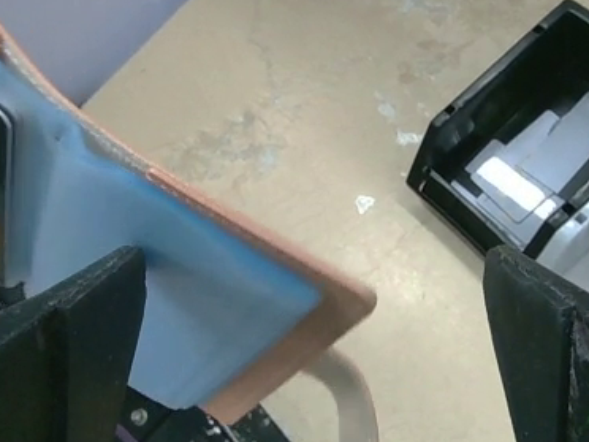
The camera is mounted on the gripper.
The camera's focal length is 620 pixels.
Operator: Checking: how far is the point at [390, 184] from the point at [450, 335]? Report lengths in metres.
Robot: 0.138 m
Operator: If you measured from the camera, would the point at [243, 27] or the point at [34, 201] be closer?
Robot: The point at [34, 201]
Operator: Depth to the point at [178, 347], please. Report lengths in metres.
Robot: 0.164 m
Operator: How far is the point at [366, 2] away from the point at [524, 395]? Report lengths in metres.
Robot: 0.551 m
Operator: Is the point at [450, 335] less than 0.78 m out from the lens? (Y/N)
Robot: Y
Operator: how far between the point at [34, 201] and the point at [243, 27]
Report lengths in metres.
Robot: 0.543 m
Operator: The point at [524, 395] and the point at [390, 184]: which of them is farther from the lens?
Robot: The point at [390, 184]
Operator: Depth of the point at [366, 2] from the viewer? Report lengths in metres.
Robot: 0.611 m
